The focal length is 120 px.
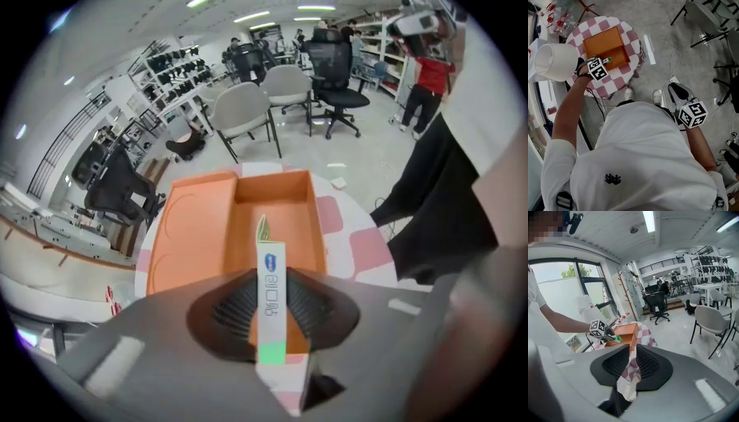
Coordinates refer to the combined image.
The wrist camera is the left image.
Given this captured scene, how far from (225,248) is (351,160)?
1.347 meters

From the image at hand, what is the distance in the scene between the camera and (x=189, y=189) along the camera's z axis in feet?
0.639

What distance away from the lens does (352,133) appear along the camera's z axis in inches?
45.65

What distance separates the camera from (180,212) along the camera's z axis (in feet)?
0.591

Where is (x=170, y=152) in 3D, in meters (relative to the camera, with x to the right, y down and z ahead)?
(-1.788, -1.074, 1.877)

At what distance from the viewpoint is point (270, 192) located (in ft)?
0.694

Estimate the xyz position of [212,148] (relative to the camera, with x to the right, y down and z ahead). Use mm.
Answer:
(-778, -898, 1632)

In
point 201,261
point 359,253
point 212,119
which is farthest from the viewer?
point 212,119

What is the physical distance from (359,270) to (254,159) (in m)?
1.344

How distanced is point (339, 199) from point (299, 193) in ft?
0.244

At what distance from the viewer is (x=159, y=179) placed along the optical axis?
1.692 metres

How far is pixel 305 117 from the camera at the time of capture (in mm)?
1465

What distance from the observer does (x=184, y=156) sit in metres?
1.571

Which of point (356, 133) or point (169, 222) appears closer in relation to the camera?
point (169, 222)

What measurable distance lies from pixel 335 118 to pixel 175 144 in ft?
6.720

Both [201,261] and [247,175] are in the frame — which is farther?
[247,175]

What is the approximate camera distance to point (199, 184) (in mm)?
194
